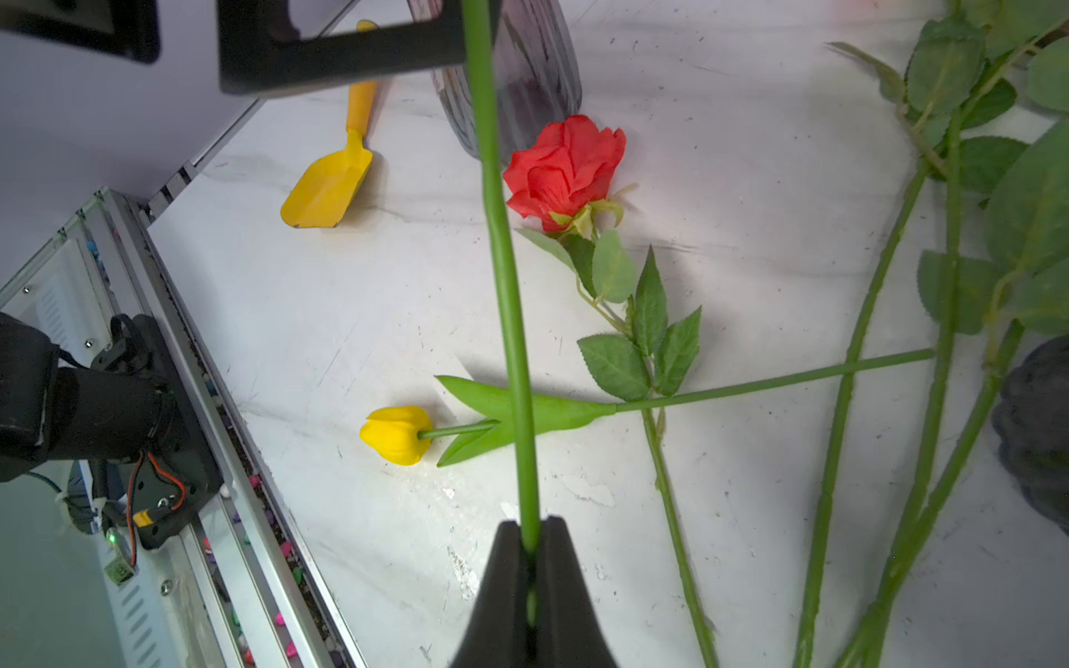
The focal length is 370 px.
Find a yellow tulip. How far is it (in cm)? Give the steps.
Position in the image: (391, 427)
Endpoints: (372, 413), (427, 449)
Size in pixels = √((427 − 372)² + (449 − 413)²) = 66 px
True size ≈ 4.1 cm
Depth = focal length × true size / size in pixels = 370 × 4.1 / 66 = 23.0 cm
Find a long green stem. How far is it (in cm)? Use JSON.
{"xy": [525, 481], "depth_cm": 8.2}
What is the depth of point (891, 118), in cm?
23.6
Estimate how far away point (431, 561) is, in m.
0.24
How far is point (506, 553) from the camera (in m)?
0.08
